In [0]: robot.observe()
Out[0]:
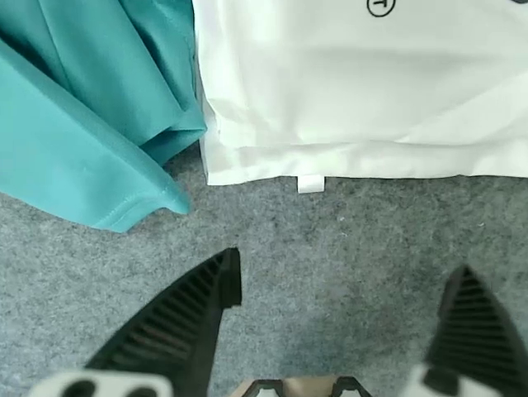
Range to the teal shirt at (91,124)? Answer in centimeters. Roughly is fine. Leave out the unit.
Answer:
13
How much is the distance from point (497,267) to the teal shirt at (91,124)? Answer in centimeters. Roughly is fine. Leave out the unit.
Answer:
22
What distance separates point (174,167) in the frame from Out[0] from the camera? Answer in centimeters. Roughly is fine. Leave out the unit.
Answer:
19
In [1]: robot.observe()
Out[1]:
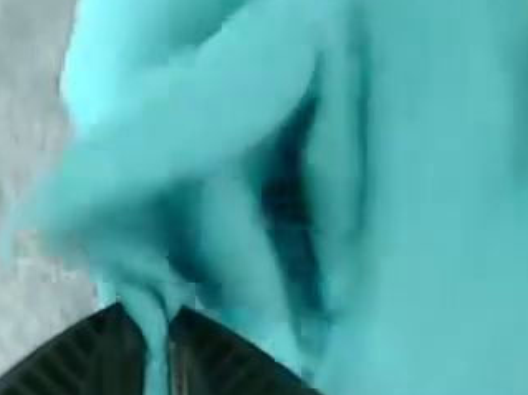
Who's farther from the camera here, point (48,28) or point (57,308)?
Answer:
point (57,308)
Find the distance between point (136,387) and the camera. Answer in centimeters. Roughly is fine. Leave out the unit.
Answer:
12
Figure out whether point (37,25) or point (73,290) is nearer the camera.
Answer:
point (37,25)
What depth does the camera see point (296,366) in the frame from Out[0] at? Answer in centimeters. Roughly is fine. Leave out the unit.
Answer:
24
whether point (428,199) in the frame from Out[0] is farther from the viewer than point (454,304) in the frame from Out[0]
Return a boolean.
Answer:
true
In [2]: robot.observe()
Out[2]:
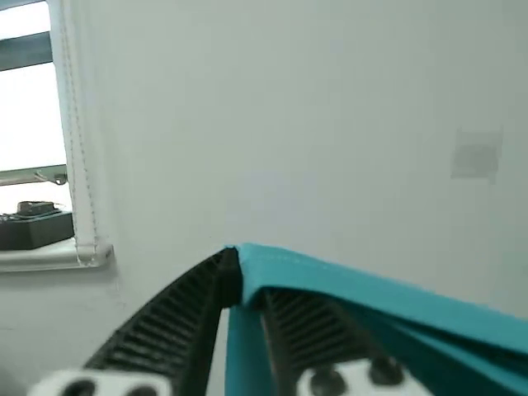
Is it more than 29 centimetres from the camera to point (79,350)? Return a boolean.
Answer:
true
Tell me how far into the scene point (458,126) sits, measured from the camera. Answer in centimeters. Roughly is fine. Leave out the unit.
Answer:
50
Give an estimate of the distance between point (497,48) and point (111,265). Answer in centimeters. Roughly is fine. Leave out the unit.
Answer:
62
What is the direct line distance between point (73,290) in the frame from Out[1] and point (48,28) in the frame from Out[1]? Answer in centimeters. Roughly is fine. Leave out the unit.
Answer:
7
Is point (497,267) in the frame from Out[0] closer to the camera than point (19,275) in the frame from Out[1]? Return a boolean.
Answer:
false
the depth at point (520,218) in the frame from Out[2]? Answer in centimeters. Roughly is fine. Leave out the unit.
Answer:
50
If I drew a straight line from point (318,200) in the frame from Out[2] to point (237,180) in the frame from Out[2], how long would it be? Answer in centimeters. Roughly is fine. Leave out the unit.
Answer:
12
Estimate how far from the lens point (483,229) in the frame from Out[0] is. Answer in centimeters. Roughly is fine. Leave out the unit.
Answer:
21
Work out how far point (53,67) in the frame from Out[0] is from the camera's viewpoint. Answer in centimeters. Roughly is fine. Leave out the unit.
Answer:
12
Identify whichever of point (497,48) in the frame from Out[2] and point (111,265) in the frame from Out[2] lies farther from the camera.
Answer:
point (111,265) in the frame from Out[2]
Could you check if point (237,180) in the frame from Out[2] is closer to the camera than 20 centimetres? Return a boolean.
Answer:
false
